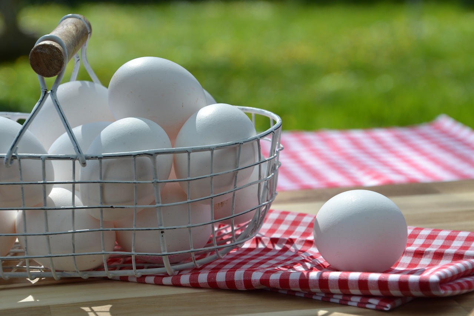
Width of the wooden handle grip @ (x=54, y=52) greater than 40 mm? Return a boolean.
False

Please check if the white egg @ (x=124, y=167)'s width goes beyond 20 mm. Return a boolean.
True

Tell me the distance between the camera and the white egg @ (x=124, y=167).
443 mm.

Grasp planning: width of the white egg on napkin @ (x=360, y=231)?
44 mm.

